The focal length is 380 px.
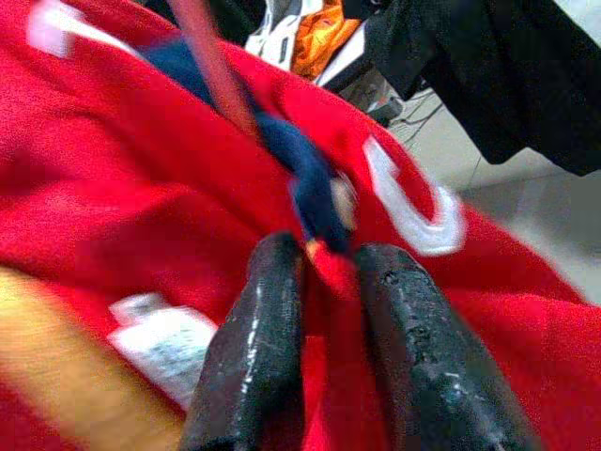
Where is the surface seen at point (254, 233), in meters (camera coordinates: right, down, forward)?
(-0.013, 0.003, 0.106)

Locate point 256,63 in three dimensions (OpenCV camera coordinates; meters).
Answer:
(-0.014, -0.053, 0.126)

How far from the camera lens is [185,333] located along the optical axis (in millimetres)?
92

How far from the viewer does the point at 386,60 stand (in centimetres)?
48.4

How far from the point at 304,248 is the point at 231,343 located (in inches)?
1.62

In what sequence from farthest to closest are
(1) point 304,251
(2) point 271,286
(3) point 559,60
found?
1. (3) point 559,60
2. (1) point 304,251
3. (2) point 271,286

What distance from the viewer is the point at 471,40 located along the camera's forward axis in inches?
16.06

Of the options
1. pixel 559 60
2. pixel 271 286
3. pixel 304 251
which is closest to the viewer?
pixel 271 286

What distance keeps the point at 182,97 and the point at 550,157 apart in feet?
1.712

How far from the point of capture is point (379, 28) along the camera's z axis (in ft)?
1.573

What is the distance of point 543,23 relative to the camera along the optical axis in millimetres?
394

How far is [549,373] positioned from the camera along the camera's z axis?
0.101 meters

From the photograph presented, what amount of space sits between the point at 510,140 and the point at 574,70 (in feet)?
0.347

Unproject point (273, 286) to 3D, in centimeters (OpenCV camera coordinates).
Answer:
(-0.5, 1.2, 6.9)

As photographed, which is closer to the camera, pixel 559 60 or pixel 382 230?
pixel 382 230

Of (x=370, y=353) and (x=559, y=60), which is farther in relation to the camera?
(x=559, y=60)

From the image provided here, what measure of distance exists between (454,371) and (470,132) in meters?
0.540

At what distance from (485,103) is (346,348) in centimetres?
47.7

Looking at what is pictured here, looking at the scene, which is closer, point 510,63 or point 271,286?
point 271,286

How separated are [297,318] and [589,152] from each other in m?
0.538

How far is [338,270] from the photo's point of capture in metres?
0.089

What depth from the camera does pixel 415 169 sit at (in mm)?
136

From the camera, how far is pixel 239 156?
110mm
